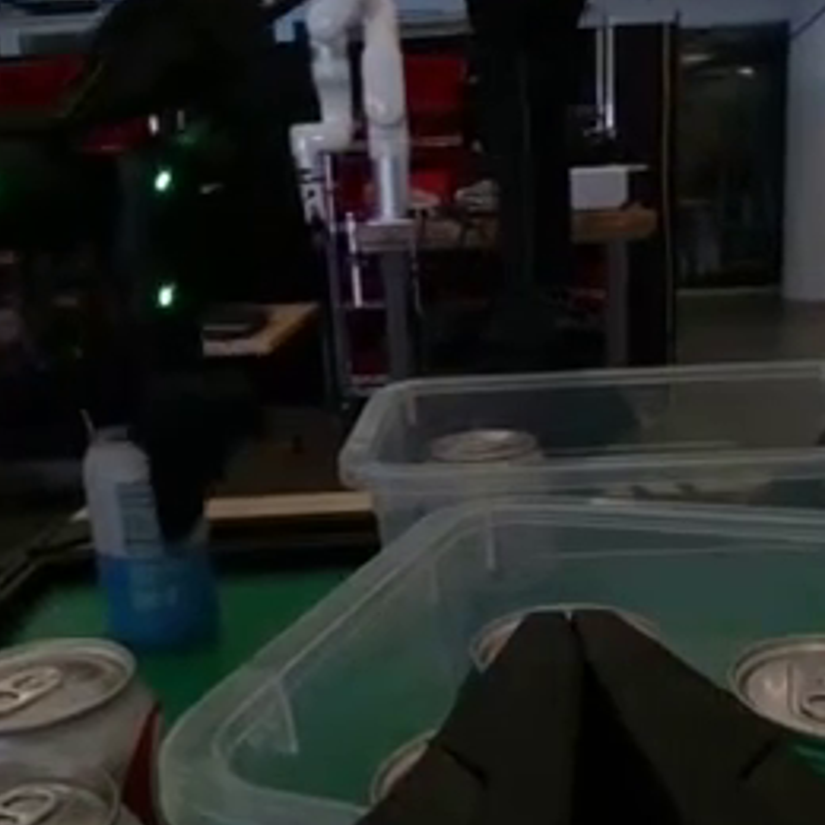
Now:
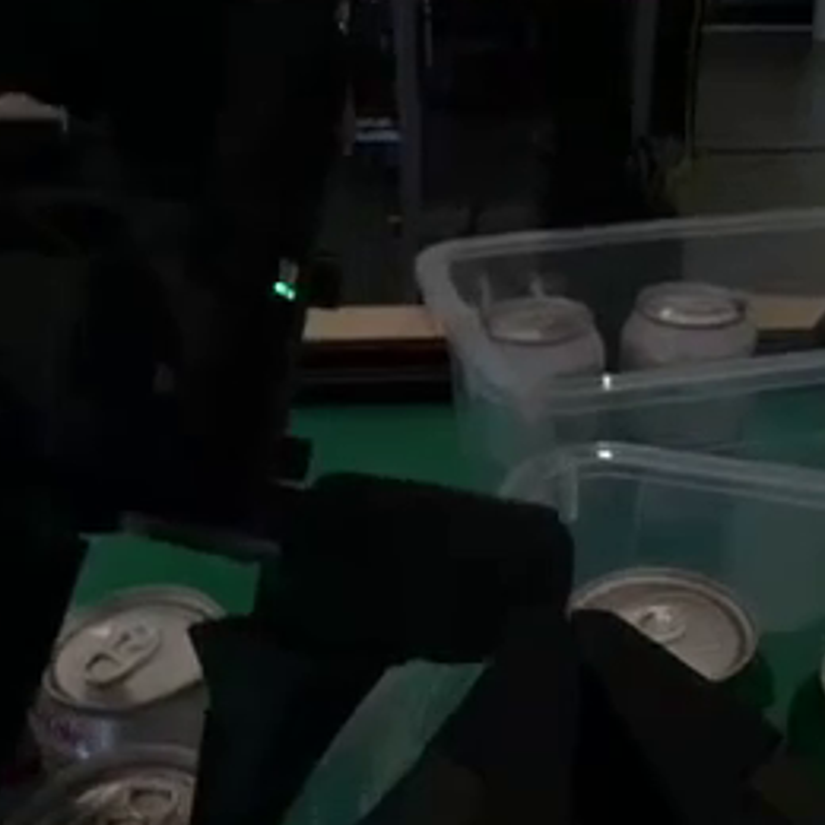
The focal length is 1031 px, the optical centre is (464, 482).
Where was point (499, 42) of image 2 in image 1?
[485, 301]
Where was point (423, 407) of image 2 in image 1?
hidden
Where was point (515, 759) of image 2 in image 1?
on the gripper
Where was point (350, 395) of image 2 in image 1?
[316, 560]
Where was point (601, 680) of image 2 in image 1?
on the gripper
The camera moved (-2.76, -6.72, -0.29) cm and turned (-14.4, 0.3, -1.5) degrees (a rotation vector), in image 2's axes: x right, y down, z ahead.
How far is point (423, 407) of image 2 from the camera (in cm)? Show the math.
Same point in image 1: hidden, so can't triangulate
Depth by eye: about 69.3 cm
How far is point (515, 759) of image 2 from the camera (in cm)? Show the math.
Same point in image 1: it moves with the camera, so can't triangulate
Depth by eye: about 7.1 cm
